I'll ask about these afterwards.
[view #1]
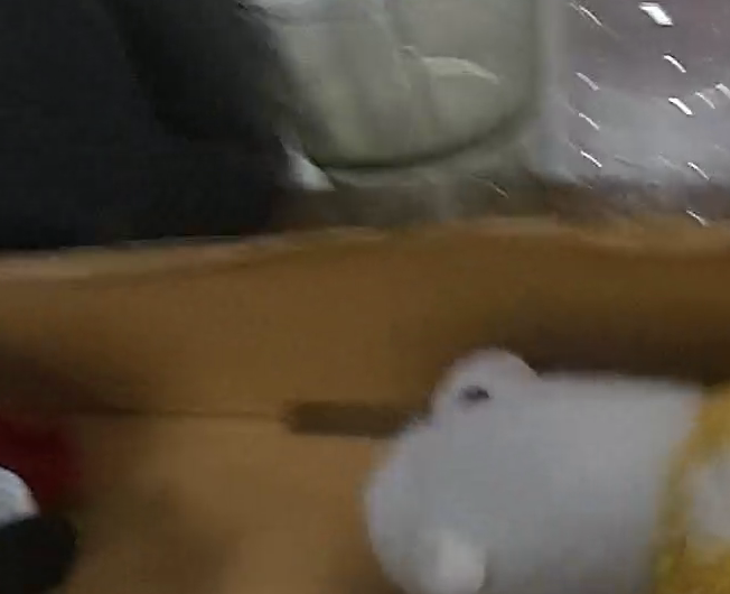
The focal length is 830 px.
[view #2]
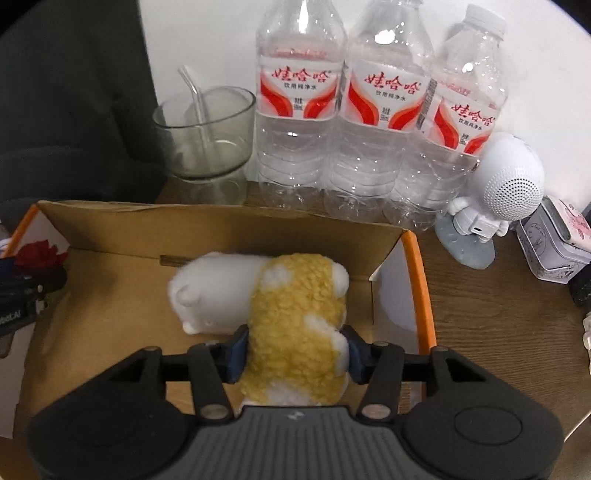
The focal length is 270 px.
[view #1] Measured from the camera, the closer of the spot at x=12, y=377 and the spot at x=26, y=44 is the spot at x=26, y=44.
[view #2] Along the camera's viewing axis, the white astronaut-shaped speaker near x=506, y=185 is 0.167 m out.
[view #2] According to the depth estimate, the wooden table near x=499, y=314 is 0.215 m from the camera.
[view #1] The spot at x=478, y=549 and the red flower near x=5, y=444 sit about 0.154 m from each other.
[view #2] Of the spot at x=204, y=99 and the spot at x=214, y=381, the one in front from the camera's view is the spot at x=214, y=381.
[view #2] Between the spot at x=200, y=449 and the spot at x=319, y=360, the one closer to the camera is the spot at x=200, y=449.
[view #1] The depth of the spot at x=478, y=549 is 0.148 m.
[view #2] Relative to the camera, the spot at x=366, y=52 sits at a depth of 0.136 m.
